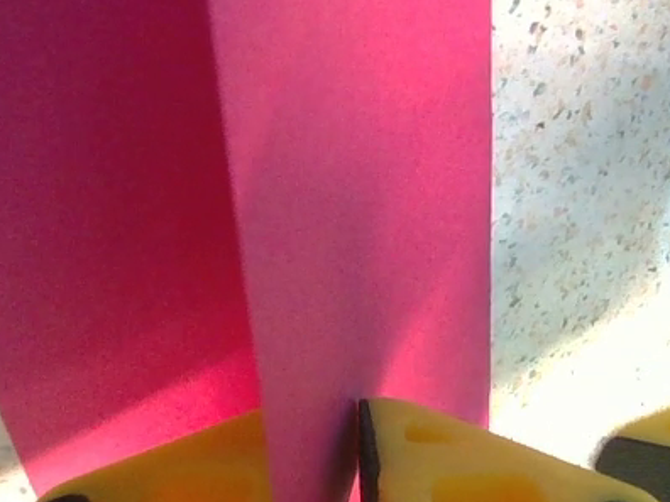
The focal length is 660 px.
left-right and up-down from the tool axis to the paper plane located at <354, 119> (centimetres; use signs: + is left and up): +0, +4
